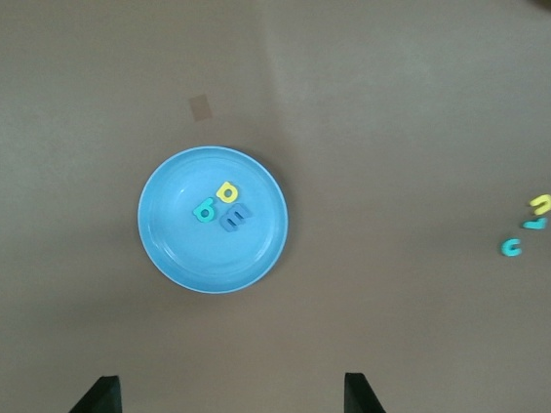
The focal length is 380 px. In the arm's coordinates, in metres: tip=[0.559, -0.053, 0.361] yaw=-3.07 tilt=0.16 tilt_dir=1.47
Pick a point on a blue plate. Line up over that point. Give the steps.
Blue plate: pixel (213, 214)
Spot straight below the gripper: (257, 219)
Offset right in the image ≈ -0.060 m
Offset up in the image ≈ 0.009 m
Image right, in the arm's axes = (cos(yaw), sin(yaw)) = (cos(-3.07), sin(-3.07)) = (-0.997, -0.072)
Image up, in the arm's axes = (-sin(yaw), cos(yaw)) = (0.072, -0.997)
Move = offset right × image right + offset up × image up = -0.060 × (-0.997, -0.072) + 0.009 × (0.072, -0.997) = (0.060, -0.005) m
Target = tip + move = (0.559, -0.053) + (0.060, -0.005) = (0.619, -0.058) m
Length of the move = √(0.060² + (-0.005)²) = 0.060 m
Lined up before moving (within 0.02 m)? 0.060 ≥ 0.02, so no
